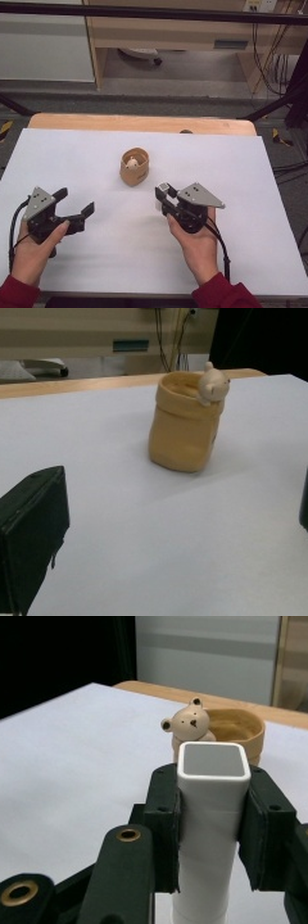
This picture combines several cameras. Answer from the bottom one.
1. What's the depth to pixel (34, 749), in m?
0.405 m.
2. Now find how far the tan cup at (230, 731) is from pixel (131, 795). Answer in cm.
11.6 cm.
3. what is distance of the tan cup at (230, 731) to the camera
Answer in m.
0.268 m.
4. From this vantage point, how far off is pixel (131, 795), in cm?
30.1 cm.
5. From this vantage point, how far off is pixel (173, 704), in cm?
47.7 cm.
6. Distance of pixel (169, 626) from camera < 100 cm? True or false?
False.
